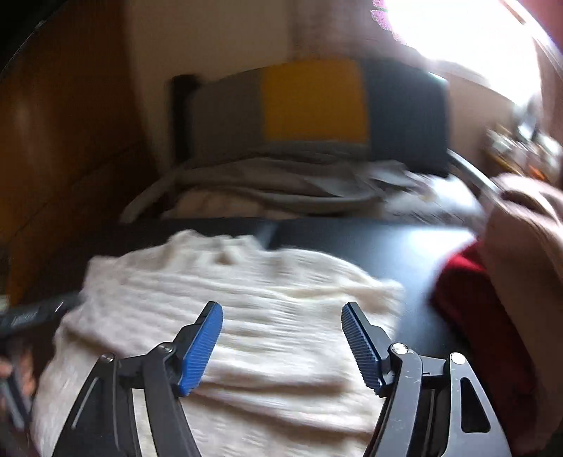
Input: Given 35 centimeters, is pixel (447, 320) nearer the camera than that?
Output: Yes
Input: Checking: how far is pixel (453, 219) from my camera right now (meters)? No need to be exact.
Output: ~0.46 meters
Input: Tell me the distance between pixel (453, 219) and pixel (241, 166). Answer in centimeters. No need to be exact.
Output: ~68 centimeters
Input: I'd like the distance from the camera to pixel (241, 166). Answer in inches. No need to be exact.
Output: ~28 inches
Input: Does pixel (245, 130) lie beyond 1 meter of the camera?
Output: No
